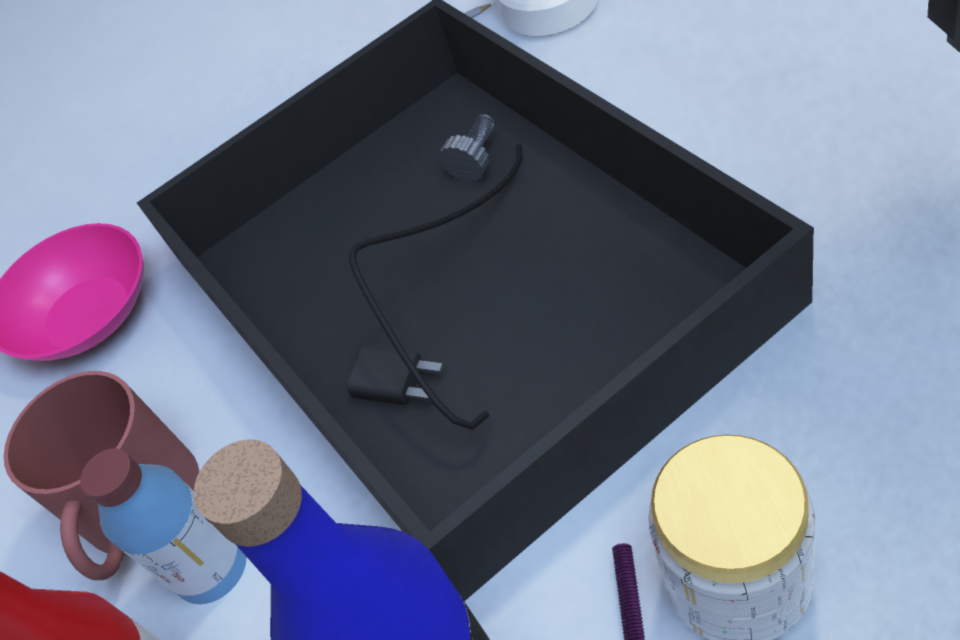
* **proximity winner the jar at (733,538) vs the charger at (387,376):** the jar
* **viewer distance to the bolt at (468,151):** 0.784 metres
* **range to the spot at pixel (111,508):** 0.566 metres
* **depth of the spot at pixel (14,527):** 0.720 metres
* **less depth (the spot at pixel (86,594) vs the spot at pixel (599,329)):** the spot at pixel (86,594)
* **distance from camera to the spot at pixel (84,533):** 0.661 metres
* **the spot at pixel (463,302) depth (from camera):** 0.739 metres
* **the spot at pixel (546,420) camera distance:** 0.662 metres
